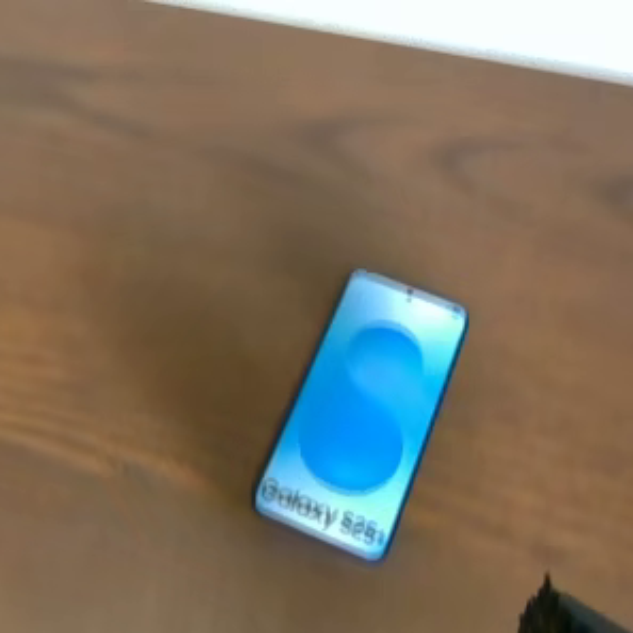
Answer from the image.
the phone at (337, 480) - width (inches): 3
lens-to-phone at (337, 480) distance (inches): 14
